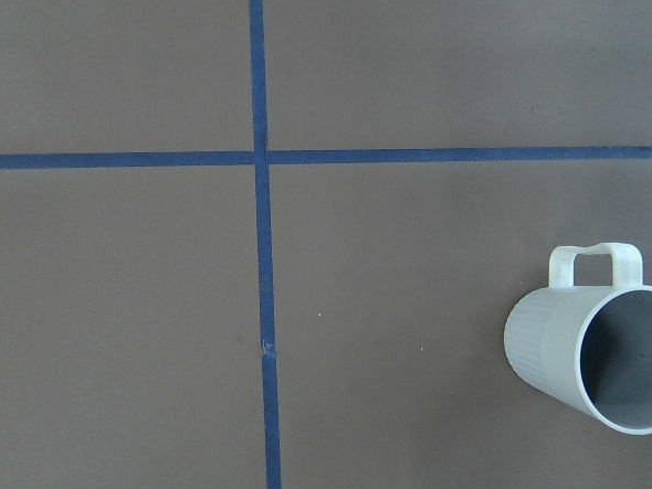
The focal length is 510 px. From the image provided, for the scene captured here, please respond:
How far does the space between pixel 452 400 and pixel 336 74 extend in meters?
0.25

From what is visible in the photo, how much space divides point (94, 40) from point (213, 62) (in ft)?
0.27

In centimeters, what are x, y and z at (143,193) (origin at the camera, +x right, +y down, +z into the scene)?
(-12.4, -3.5, 35.2)

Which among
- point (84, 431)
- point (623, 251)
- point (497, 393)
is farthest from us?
point (497, 393)

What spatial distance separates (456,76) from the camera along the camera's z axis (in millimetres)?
381

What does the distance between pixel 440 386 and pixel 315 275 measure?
0.396 feet

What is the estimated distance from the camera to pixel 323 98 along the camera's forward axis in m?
0.37

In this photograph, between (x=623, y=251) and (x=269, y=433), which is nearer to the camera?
(x=623, y=251)

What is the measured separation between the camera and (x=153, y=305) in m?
0.35

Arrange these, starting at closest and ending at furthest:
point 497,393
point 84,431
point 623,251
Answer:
1. point 623,251
2. point 84,431
3. point 497,393

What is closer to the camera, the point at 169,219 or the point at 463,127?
the point at 169,219

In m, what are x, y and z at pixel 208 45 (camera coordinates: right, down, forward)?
(-0.082, -0.139, 0.362)

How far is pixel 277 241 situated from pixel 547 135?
21.8 cm

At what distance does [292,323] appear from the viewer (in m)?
0.36

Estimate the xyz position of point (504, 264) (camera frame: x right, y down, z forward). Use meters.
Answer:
(0.132, 0.015, 0.378)

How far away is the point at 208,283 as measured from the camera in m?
0.35

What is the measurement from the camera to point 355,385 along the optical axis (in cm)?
36.1

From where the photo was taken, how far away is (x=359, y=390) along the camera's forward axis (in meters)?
0.36

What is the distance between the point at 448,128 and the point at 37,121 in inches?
11.23

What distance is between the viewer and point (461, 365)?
1.214ft

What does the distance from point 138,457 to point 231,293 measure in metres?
0.12

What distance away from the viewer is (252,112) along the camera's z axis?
363 millimetres

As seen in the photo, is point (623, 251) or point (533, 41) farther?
point (533, 41)
